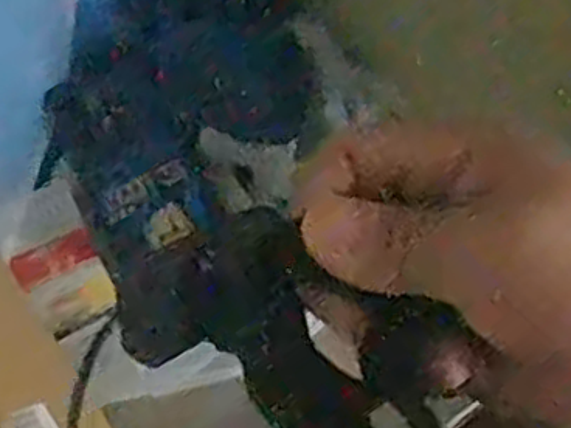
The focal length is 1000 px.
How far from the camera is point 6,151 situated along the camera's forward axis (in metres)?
0.646

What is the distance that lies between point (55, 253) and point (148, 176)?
3.17 inches

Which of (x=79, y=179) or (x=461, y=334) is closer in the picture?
(x=461, y=334)

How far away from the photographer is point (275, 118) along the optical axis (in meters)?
0.668

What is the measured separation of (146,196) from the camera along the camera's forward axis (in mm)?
655

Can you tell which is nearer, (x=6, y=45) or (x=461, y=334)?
(x=461, y=334)

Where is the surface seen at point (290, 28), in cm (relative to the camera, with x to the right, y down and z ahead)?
(0.3, -12.5, 68.0)

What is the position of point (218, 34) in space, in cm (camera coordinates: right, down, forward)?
(-4.6, -12.3, 68.8)

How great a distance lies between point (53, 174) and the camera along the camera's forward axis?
649 millimetres

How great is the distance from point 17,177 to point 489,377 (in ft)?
1.345

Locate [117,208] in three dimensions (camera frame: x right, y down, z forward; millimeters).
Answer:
(-110, -4, 650)

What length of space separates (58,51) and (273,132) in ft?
0.510

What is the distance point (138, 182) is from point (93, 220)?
0.040 meters

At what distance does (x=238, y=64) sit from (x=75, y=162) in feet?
0.423

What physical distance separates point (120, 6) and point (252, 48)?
0.313 ft

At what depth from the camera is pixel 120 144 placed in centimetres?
66.4

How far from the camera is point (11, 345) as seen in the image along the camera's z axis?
22.59 inches

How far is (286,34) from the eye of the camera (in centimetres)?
68.0

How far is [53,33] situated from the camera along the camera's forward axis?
668 mm

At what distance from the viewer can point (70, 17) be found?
67.1 centimetres
